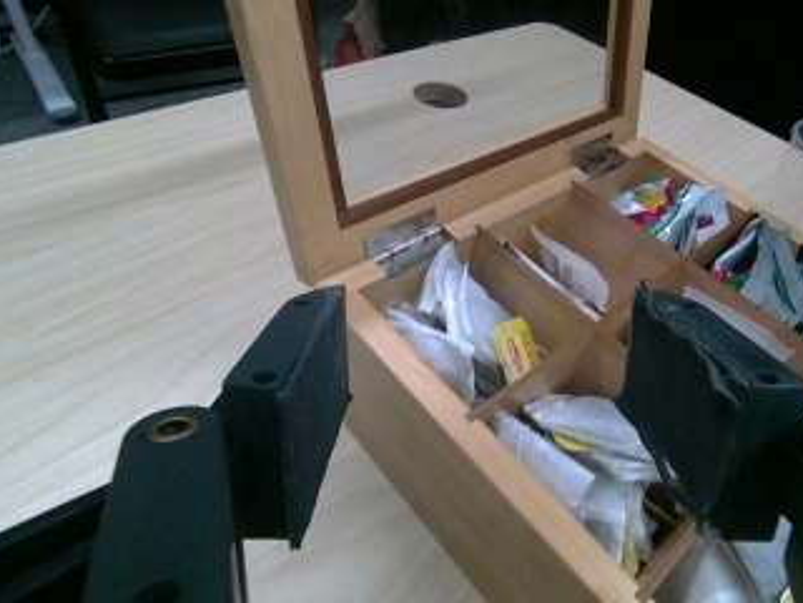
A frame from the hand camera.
Relative to the camera, the hinge at x=405, y=244 sits at a depth of 233 millimeters.
Seen from the camera, the wooden tea box lies at a depth of 249 millimeters.
The width across the hinge at x=405, y=244 works out to 18 millimeters.
